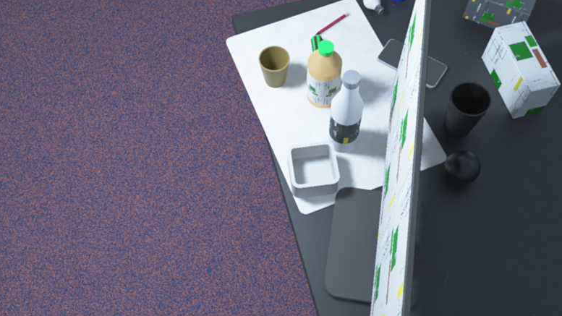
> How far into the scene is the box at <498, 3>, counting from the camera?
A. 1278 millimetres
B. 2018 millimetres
A.
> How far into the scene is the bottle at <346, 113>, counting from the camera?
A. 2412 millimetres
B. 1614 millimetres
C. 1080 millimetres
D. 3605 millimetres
C.
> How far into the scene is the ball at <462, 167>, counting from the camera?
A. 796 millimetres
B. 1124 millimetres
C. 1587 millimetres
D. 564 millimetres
B.
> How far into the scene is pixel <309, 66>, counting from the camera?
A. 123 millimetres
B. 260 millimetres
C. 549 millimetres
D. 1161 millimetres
D.
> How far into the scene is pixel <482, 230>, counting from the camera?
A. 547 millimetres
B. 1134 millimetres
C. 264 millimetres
B.
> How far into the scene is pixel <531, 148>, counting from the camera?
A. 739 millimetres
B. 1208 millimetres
B.
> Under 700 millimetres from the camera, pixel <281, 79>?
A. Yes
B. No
B.
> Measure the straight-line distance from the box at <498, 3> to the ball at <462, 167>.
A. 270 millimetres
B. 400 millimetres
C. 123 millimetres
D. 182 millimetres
B.
